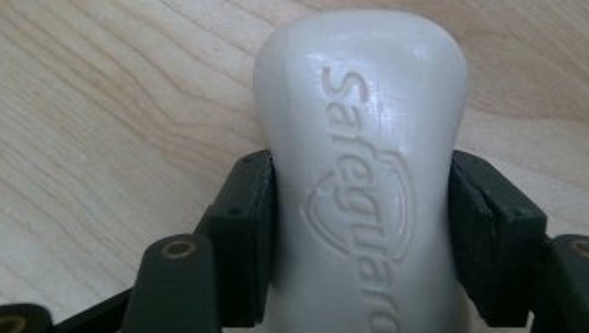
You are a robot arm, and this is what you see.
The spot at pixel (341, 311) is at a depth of 6.8 centimetres.
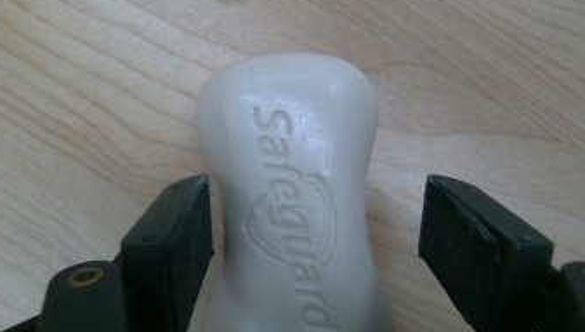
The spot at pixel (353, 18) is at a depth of 13.0 centimetres.
